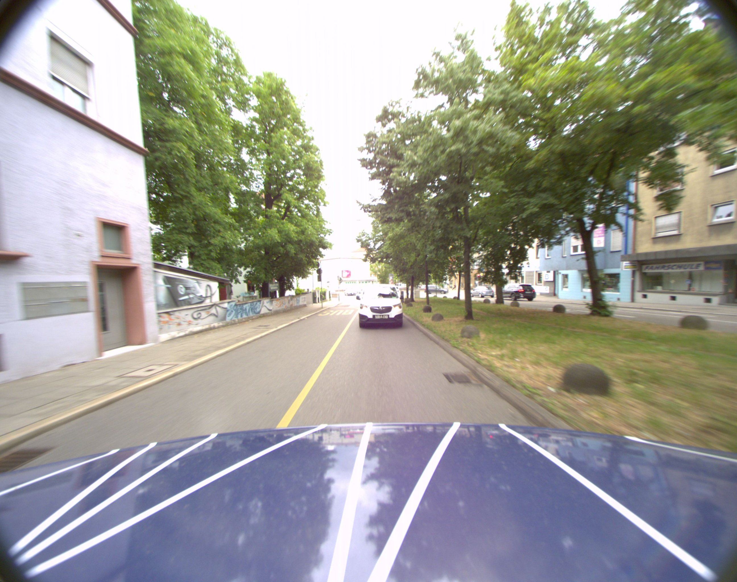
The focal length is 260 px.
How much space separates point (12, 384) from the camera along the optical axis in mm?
4695

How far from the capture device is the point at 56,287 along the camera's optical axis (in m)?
5.38

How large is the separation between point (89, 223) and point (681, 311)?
23.9 meters

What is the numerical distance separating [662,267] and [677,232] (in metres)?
2.22

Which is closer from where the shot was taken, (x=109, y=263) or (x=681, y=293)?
(x=109, y=263)

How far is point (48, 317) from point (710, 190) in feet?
89.0

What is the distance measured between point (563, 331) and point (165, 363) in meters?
10.2

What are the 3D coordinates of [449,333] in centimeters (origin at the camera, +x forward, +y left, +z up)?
(757, -233, -116)

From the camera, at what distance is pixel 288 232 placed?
49.1 ft

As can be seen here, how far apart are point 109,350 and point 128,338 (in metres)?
0.49

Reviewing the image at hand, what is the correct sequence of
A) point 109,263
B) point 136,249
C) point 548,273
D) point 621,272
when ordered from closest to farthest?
1. point 109,263
2. point 136,249
3. point 621,272
4. point 548,273

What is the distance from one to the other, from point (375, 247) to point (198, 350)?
17676mm

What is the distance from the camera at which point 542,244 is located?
33.2ft

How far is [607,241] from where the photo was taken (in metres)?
20.2

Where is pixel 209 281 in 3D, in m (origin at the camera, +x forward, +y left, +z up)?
(10.93, 6.75, 0.53)

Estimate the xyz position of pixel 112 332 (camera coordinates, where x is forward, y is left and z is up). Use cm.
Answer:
(690, 687, -102)

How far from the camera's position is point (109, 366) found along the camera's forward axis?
5.94m

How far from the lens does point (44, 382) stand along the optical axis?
195 inches

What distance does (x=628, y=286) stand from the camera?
61.4 feet

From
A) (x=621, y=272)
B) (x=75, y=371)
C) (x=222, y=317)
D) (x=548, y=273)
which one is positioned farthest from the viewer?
(x=548, y=273)

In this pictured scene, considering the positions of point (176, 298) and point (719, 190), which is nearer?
point (176, 298)

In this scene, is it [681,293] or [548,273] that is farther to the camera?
[548,273]

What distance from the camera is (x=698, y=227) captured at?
1459 centimetres
